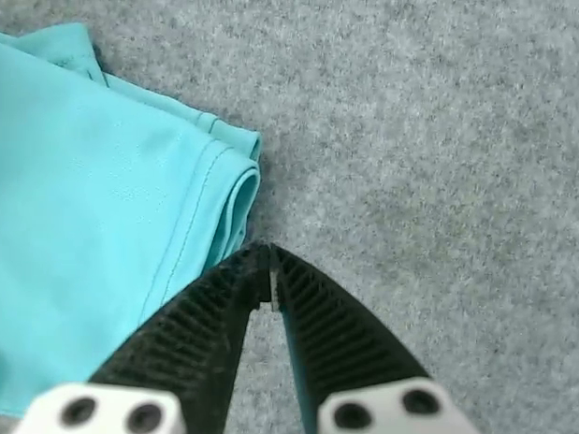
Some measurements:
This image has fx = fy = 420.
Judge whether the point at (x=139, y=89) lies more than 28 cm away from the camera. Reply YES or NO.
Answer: NO
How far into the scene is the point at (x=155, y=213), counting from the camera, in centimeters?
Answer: 16.9 cm
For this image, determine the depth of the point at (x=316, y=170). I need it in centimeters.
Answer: 20.3 cm
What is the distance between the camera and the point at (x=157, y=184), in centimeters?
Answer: 16.8 cm
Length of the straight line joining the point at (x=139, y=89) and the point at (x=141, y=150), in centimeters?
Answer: 3.4 cm
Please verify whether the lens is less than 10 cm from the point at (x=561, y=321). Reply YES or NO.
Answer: NO
